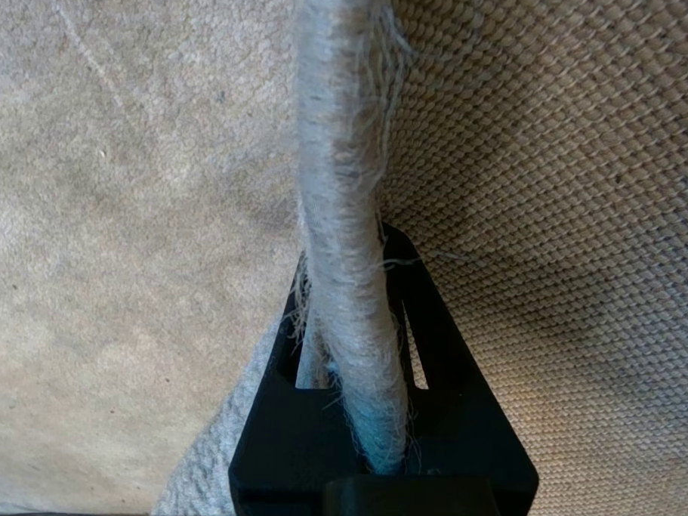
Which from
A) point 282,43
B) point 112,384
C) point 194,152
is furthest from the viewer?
point 112,384

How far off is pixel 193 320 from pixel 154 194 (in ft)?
0.337

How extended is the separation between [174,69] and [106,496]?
63.2 centimetres

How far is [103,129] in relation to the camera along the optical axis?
0.782 ft

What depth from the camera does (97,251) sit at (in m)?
0.301

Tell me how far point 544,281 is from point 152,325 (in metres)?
0.267

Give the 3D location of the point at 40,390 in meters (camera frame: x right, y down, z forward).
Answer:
(-0.293, 0.129, 0.458)

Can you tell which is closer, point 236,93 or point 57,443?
point 236,93

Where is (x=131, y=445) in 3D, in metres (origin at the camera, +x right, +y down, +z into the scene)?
(-0.221, 0.196, 0.500)

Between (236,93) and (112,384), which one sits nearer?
(236,93)

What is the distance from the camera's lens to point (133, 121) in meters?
0.232

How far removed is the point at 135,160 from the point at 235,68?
0.080 m

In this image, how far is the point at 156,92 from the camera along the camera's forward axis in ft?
0.720

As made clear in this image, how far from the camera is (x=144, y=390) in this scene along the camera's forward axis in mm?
411

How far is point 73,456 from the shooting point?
559 millimetres

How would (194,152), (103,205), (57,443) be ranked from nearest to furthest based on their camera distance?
(194,152), (103,205), (57,443)

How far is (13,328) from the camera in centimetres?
38.7

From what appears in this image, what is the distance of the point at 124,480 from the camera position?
0.577 meters

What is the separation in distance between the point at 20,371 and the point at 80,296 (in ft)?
0.564

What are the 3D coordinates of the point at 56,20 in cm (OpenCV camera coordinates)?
(-12.3, -10.2, 20.5)

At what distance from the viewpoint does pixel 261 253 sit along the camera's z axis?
274 millimetres

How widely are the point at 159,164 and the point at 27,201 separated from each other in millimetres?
103

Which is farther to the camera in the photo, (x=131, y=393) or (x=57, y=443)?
(x=57, y=443)
